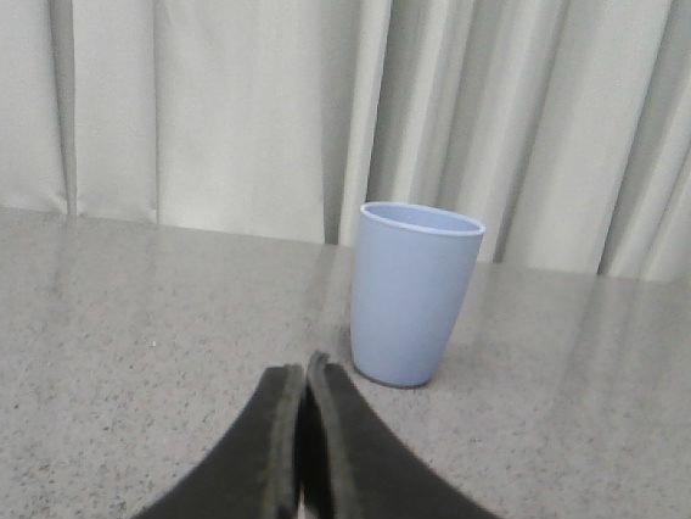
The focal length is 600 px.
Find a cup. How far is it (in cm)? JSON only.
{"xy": [416, 250], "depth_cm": 34.3}
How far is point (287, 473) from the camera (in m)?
0.081
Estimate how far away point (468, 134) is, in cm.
70.7
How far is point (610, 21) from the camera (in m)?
0.677
